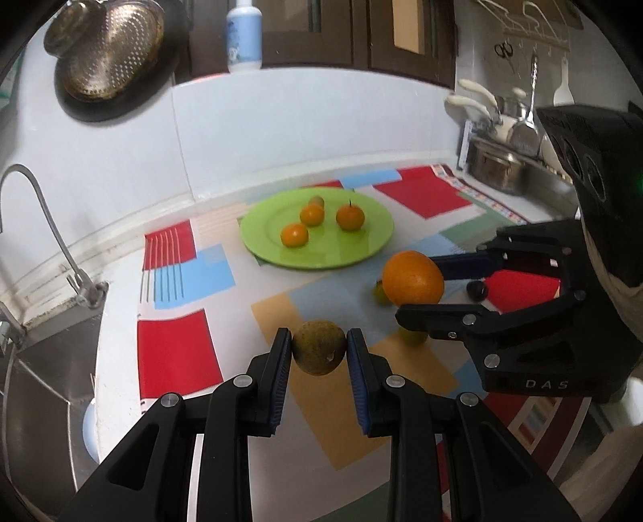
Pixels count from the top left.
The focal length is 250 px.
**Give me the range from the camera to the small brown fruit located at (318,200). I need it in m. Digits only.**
0.380

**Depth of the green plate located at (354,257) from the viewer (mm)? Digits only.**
284

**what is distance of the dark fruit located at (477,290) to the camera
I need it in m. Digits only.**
0.234

